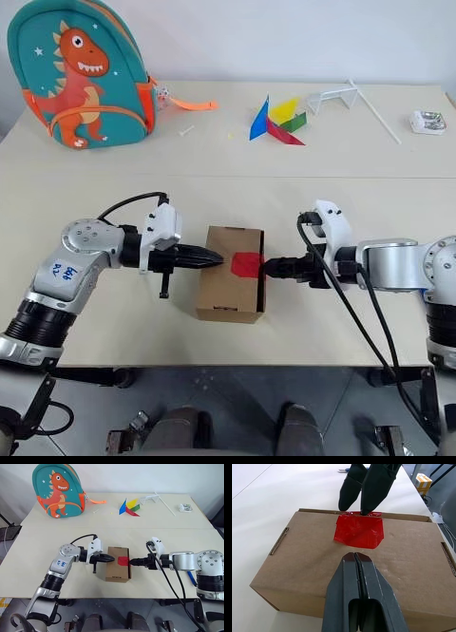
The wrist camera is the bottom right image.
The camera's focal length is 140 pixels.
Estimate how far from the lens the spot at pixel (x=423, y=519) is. Approximately 13.4cm.
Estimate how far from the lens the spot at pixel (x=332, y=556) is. Approximately 11.0cm.
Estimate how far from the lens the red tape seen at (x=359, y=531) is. Approximately 12.6cm.
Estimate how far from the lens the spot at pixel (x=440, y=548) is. Approximately 11.2cm.
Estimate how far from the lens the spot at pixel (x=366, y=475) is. Approximately 12.1cm.
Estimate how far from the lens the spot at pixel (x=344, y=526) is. Approximately 13.1cm.
